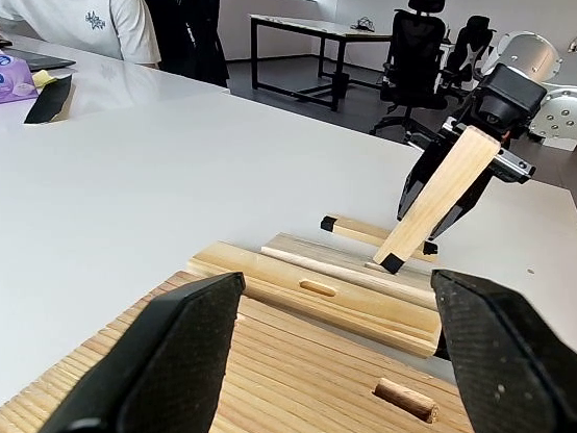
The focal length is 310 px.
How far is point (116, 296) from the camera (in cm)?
25.4
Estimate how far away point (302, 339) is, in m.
0.216
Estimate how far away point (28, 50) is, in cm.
79.1
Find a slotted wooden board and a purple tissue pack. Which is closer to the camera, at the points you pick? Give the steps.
Slotted wooden board: at (300, 421), depth ≈ 17.4 cm
Purple tissue pack: at (8, 81), depth ≈ 50.5 cm
Compare the depths: 17.4 < 50.5
Answer: slotted wooden board
